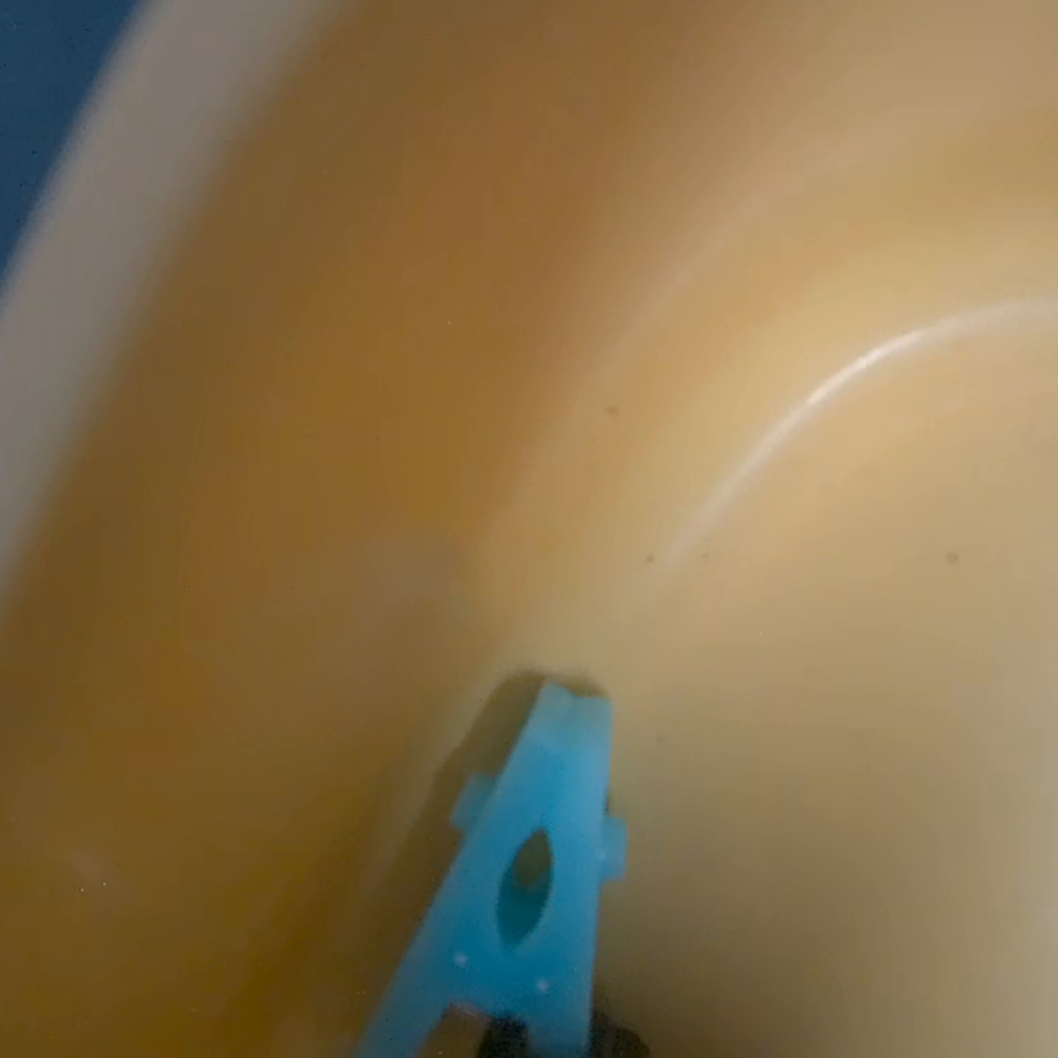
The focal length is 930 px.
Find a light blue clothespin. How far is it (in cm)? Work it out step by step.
Location: (503, 946)
Endpoints: (418, 930), (590, 1006)
Size in pixels = sqrt((590 - 418)^2 + (1006 - 930)^2) = 188 px
Physical size: about 1.8 cm
Depth = focal length * physical size / size in pixels = 930 * 1.8 / 188 = 8.9 cm
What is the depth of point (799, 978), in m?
0.087
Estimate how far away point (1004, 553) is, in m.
0.076
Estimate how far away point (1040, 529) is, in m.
0.074
